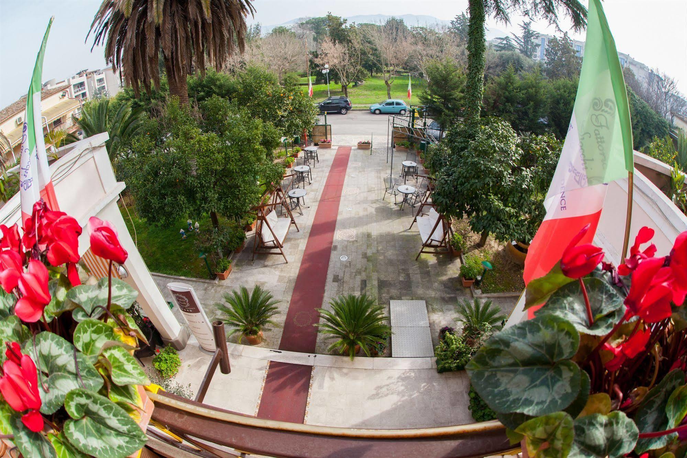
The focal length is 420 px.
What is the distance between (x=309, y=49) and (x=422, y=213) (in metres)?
44.7

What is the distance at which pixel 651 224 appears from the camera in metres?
4.23

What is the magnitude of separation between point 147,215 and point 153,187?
2.61ft

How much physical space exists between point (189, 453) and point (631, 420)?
163 centimetres

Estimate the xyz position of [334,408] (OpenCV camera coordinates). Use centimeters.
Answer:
(-16, 325, 761)

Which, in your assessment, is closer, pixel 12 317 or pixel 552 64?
pixel 12 317

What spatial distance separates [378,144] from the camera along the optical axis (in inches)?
887

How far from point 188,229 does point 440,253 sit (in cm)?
800

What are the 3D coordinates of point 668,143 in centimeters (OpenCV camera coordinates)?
(721, -189, 932)

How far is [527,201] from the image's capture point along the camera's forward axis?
9664 mm

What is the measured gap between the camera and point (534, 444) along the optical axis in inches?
45.8

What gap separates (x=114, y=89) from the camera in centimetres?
7169

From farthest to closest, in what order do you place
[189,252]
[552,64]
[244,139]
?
[552,64] → [189,252] → [244,139]

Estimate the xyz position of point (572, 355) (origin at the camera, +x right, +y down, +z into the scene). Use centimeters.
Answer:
(62, 34, 114)

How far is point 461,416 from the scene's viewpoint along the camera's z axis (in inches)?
293

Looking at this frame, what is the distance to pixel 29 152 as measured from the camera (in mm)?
3646

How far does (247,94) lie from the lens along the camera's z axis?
16.5m

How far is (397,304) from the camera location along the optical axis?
10.0 meters

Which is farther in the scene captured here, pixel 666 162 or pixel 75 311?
pixel 666 162

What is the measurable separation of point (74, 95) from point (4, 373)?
73.6 meters

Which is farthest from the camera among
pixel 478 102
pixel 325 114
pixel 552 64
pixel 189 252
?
pixel 552 64

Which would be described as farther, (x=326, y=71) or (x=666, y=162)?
(x=326, y=71)

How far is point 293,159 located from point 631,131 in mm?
16940
